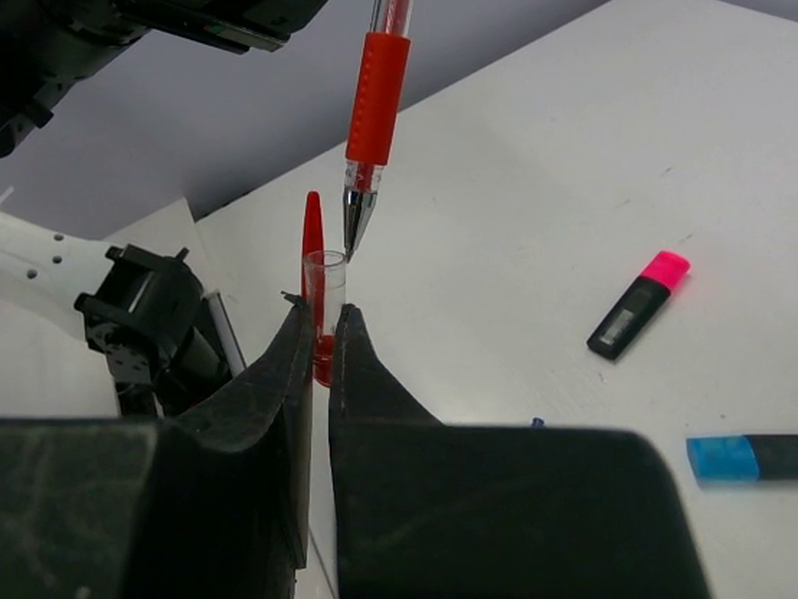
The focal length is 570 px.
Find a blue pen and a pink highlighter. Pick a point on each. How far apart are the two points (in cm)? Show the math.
Blue pen: pixel (719, 458), depth: about 33.9 cm
Pink highlighter: pixel (651, 288), depth: about 42.9 cm
Gap in the image plane: about 9.7 cm
Depth gap = 42.9 - 33.9 = 9.0 cm
Total distance = sqrt(gap in the image plane^2 + depth gap^2) = sqrt(9.7^2 + 9.0^2) = 13.2 cm
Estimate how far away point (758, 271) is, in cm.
42.9
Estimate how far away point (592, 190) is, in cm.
53.7
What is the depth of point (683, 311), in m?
0.426
